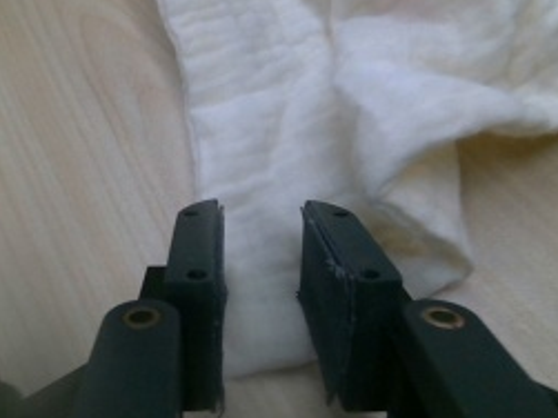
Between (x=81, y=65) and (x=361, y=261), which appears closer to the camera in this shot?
(x=361, y=261)

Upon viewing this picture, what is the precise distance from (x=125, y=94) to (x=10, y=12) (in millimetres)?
67

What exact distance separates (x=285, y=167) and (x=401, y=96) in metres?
0.03

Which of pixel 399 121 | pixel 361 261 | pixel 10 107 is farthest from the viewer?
pixel 10 107

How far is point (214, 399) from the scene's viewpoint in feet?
0.24

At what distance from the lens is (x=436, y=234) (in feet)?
0.31

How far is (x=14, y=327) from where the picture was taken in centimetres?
11.5

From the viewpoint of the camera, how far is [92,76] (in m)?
0.15

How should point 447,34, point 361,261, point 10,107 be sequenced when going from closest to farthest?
1. point 361,261
2. point 447,34
3. point 10,107

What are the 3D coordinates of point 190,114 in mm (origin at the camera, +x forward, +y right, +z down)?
(131, -25, -26)

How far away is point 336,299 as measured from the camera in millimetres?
78

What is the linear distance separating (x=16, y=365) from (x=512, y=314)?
116 millimetres

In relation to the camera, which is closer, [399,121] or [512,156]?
[399,121]

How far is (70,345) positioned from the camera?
11.2cm

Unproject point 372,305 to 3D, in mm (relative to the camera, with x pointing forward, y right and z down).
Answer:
(73, 13, 14)

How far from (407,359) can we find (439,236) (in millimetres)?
35

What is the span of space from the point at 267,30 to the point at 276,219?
0.06 meters

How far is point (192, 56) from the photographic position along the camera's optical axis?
13.1cm

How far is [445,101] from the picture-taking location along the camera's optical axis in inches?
4.01

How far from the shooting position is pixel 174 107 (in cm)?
14.2

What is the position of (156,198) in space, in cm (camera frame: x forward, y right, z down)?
(12.9, -3.3, -0.3)

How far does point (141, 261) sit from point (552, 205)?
0.10 meters
